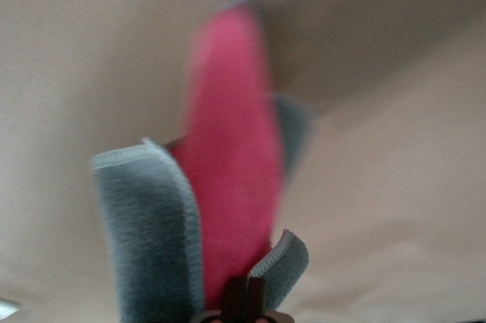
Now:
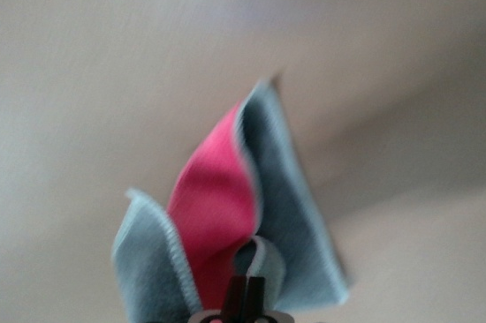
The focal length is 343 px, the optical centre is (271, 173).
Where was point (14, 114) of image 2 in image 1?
[22, 51]
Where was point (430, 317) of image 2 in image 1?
[362, 155]
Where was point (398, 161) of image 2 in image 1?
[297, 32]
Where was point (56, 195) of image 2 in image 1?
[70, 110]
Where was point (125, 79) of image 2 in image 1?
[90, 7]
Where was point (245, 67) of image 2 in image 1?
out of view
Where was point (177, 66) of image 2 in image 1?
out of view
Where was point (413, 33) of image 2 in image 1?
out of view
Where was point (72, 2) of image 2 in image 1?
out of view
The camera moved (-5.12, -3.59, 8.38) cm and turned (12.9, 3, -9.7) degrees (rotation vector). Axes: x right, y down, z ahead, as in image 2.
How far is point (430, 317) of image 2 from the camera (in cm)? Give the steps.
Same point in image 1: (362, 155)
Lens distortion: small
Without the rotation = (362, 155) rotated by (-12.9, -3, 9.7) degrees = (340, 247)
Parallax in x = 340 − 430 = -90 px
Pixels from centre = 340 − 271 = 69 px
Depth = (focal length × move right − pixels from centre × move ahead) / parallax = (343 × (-5.12) − 69 × 8.38) / (-90) = (-1756.16 − 578.22) / (-90) = -2334.38 / (-90) = 25.9 cm
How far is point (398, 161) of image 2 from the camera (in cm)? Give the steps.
Same point in image 1: (297, 32)
Lens distortion: small
Without the rotation = (297, 32) rotated by (-12.9, -3, 9.7) degrees = (294, 120)
Parallax in x = 294 − 398 = -104 px
Pixels from centre = 294 − 271 = 23 px
Depth = (focal length × move right − pixels from centre × move ahead) / parallax = (343 × (-5.12) − 23 × 8.38) / (-104) = (-1756.16 − 192.74) / (-104) = -1948.9 / (-104) = 18.7 cm
